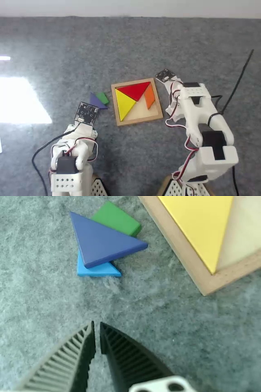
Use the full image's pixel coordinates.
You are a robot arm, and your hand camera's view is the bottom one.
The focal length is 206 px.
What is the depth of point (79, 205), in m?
0.175
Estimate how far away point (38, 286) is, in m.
0.166
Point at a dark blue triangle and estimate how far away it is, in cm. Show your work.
Position in the image: (104, 243)
Edges: (93, 266), (109, 227)
Apparent size = √((109 - 93)² + (266 - 227)²) = 42 px
Actual size ≈ 2.9 cm
Depth = focal length × actual size / apparent size = 206 × 2.9 / 42 = 14.2 cm
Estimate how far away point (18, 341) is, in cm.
16.0
